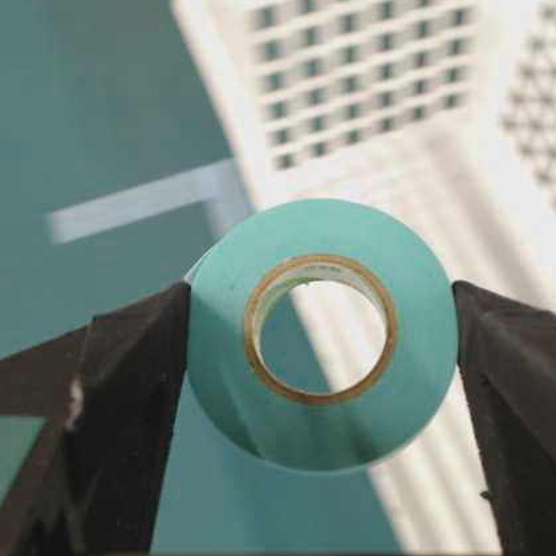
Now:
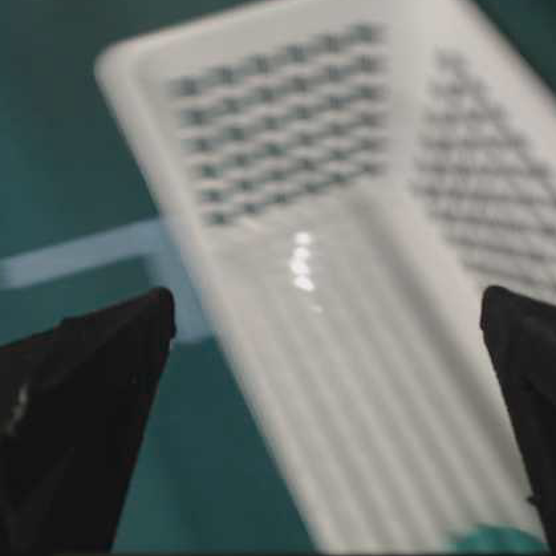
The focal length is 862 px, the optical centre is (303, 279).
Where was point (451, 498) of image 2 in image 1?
hidden
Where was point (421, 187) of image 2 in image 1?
[514, 126]
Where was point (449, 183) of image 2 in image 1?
[547, 119]
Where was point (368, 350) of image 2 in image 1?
hidden
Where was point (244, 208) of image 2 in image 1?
[315, 150]
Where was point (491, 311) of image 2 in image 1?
on the gripper
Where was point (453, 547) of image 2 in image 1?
hidden
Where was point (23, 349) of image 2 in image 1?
on the gripper
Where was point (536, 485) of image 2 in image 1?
on the gripper
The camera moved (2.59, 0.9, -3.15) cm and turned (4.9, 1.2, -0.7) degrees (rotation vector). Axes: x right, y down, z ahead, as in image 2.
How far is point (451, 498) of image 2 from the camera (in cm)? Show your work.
Match in image 1: hidden, so can't triangulate
Depth by eye: about 34.4 cm
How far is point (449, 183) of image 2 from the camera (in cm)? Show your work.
Match in image 1: (547, 119)
Lens distortion: small
Corrected for the turn = (547, 119) rotated by (-4.9, -1.2, 0.7) degrees = (526, 198)
Shift in x = 526 - 449 = 77 px
Pixels from centre = 526 - 303 = 223 px
Depth = (focal length * move right - pixels from centre * move ahead) / shift = (862 * 2.59 - 223 * (-3.15)) / 77 = (2232.58 - (-702.45)) / 77 = 2935.03 / 77 = 38.1 cm
